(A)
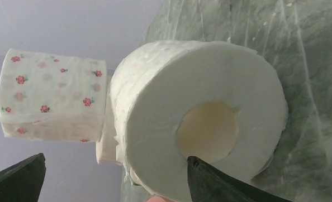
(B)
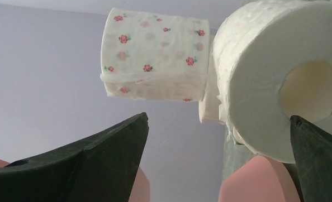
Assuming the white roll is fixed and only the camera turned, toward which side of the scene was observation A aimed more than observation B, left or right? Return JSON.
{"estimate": "right"}

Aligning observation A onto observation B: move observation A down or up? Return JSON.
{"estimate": "up"}

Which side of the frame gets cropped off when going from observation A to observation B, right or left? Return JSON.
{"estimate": "right"}

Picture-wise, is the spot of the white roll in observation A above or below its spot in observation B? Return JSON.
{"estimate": "below"}

